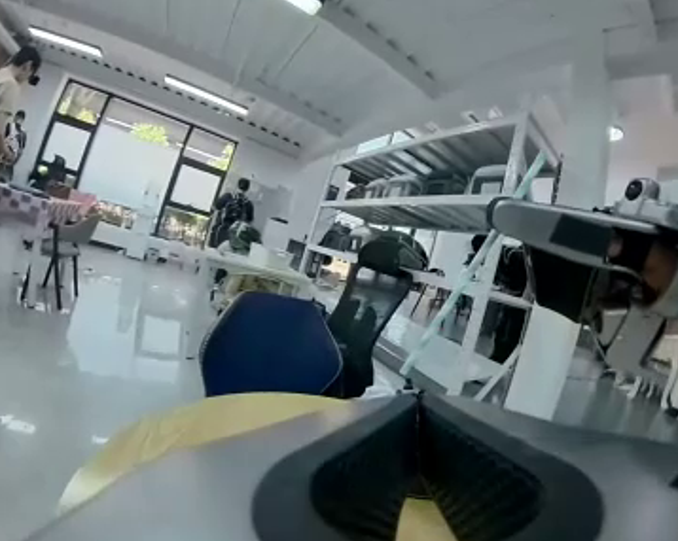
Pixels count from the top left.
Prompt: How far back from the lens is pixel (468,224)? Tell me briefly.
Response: Pixel (468,224) is at a depth of 1807 mm.

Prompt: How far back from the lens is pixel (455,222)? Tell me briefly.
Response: Pixel (455,222) is at a depth of 1871 mm.

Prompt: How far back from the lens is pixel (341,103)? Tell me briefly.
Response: Pixel (341,103) is at a depth of 3662 mm.

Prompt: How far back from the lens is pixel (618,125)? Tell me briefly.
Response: Pixel (618,125) is at a depth of 4299 mm.

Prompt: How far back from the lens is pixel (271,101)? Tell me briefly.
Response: Pixel (271,101) is at a depth of 3750 mm.

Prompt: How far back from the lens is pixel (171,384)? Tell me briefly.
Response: Pixel (171,384) is at a depth of 1855 mm.

